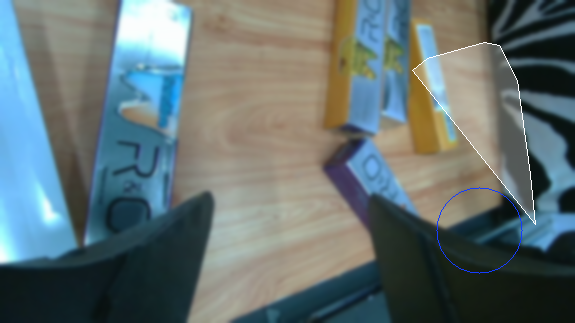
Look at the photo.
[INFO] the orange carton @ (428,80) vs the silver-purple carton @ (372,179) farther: The orange carton.
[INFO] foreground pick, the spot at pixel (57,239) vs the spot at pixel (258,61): The spot at pixel (57,239).
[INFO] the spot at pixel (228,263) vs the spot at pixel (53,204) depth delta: 11 cm.
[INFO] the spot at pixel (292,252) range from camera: 30 cm.
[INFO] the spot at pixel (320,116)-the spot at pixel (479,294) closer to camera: The spot at pixel (479,294).
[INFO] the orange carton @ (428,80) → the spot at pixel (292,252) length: 29 cm.
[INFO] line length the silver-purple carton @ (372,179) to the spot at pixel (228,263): 17 cm.
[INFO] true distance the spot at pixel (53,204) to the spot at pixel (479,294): 19 cm.
